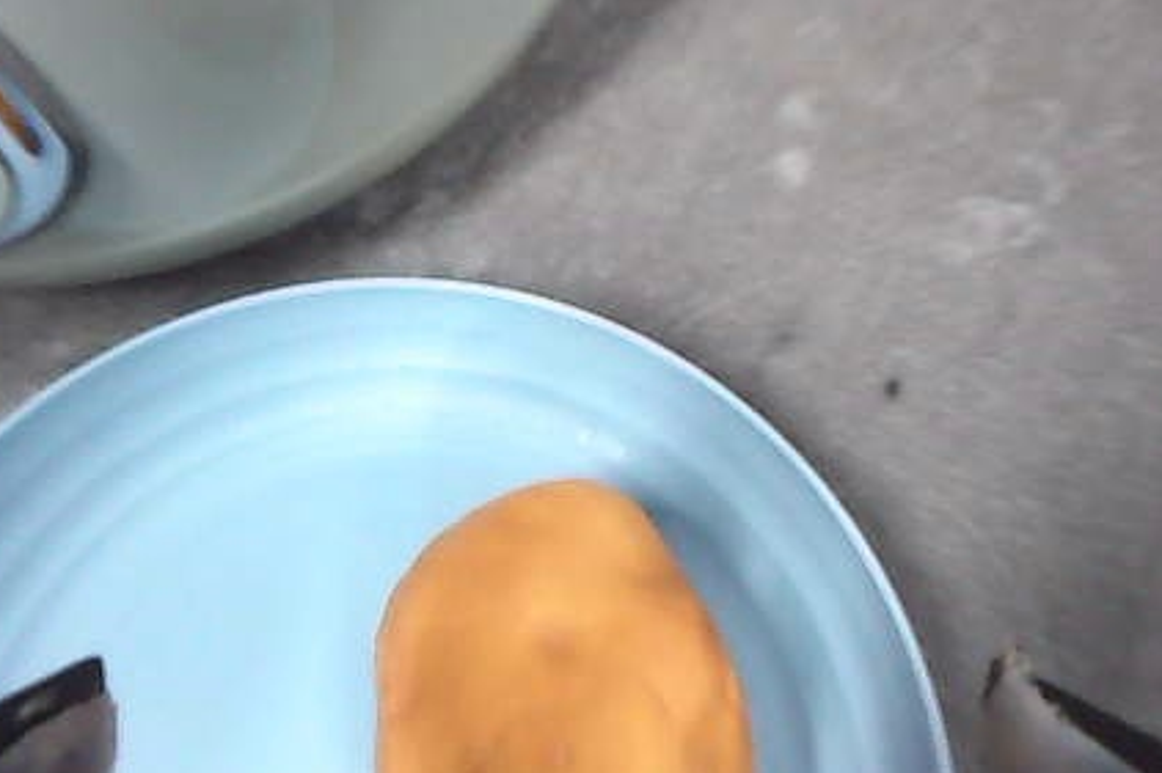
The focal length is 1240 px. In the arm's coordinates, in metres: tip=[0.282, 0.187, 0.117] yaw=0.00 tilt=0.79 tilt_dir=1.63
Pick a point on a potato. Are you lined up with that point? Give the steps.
Potato: pixel (571, 763)
Spot straight below the gripper: (567, 764)
Gap right in the picture ≈ 0.000 m
Gap up in the picture ≈ 0.000 m
Picture right, in the arm's axes = (cos(yaw), sin(yaw)) = (cos(0.00), sin(0.00)) = (1.000, 0.000)
Picture up, in the arm's axes = (-sin(yaw), cos(yaw)) = (0.000, 1.000)
Move = gap right × picture right + gap up × picture up = 0.000 × (1.000, 0.000) + 0.000 × (0.000, 1.000) = (0.000, 0.000) m
Goal = tip + move = (0.282, 0.187) + (0.000, 0.000) = (0.282, 0.187) m
Length of the move = √(0.000² + 0.000²) = 0.000 m
Lined up (within 0.02 m)? 0.000 < 0.02, so yes
